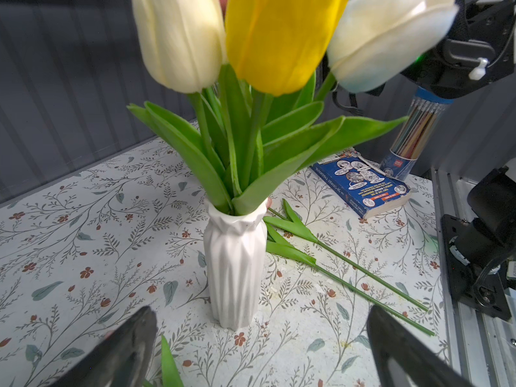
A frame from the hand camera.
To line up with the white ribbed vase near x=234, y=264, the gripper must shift left.
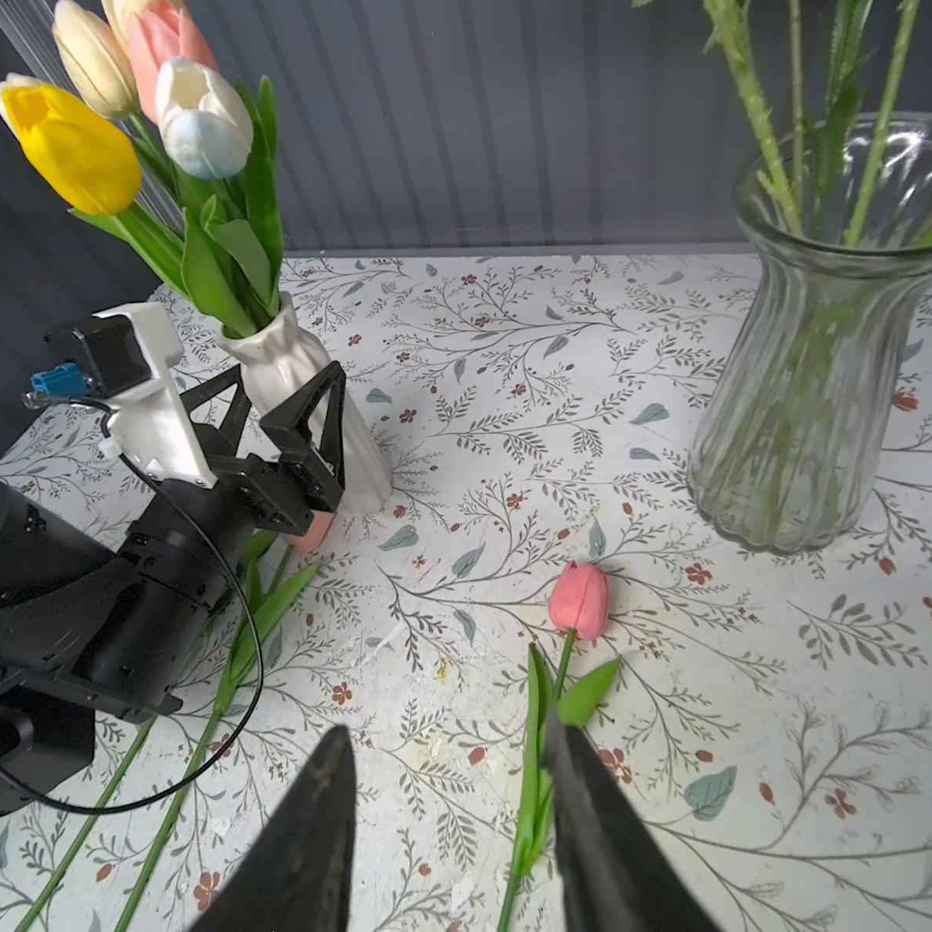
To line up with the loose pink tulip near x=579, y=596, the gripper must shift right.
